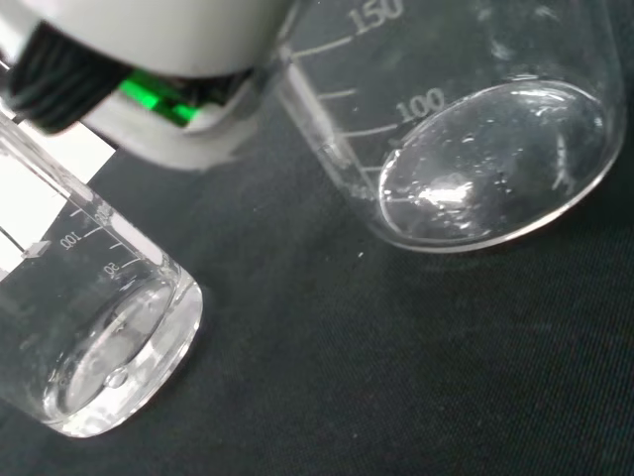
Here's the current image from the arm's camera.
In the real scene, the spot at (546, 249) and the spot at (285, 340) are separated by 70 mm, point to point.
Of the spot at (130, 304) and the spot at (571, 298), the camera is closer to the spot at (571, 298).
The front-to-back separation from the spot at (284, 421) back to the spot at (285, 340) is 23 mm.
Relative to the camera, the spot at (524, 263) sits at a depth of 124 mm.
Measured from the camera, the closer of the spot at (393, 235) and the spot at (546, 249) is the spot at (546, 249).
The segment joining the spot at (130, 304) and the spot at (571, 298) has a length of 132 mm.
